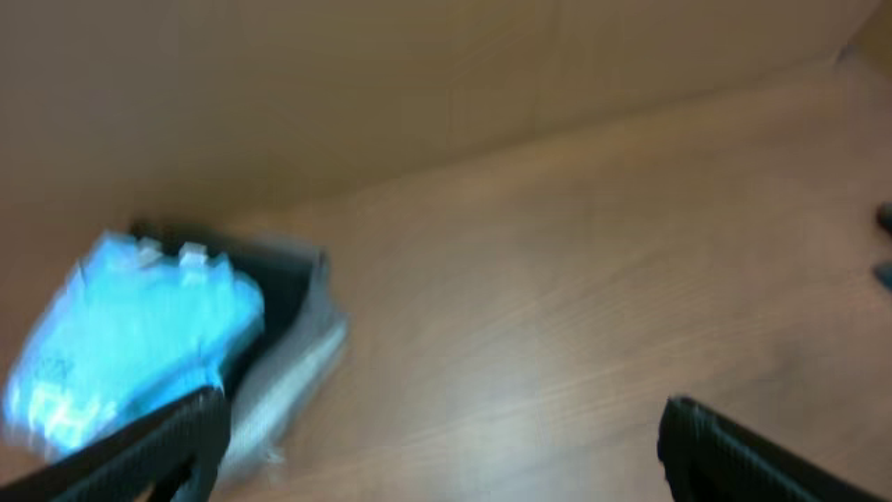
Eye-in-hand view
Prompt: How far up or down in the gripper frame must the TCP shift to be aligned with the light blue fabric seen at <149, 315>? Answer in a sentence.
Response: The TCP, moving up or down in the gripper's frame to center on the light blue fabric seen at <149, 315>, needs to go 16.0 centimetres down.

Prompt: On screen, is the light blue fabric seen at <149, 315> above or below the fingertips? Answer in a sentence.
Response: The light blue fabric seen at <149, 315> appears above the fingertips in the camera image.

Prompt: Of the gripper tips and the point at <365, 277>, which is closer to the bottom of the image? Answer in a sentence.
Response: The gripper tips are nearer the bottom of the image than the point at <365, 277>.

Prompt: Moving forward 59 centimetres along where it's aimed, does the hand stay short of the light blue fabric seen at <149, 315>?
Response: no

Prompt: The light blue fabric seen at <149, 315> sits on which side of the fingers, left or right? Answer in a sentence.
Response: To grasp the light blue fabric seen at <149, 315>, the jaws have to slide left.

